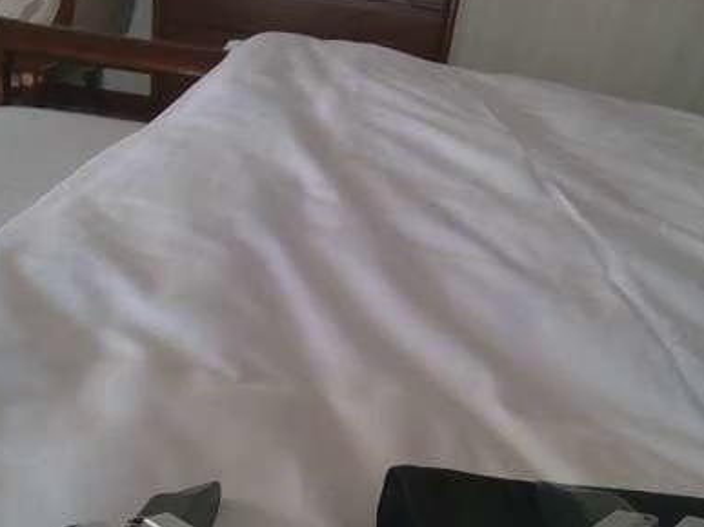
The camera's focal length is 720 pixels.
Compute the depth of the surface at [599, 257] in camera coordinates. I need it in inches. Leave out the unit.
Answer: 19.1
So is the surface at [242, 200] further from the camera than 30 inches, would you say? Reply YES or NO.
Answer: NO
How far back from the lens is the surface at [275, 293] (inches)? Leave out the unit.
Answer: 14.4
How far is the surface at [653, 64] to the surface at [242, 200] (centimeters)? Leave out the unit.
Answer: 334.5
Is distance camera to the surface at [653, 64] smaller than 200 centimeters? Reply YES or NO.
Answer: NO
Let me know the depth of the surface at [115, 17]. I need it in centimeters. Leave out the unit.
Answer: 291.5
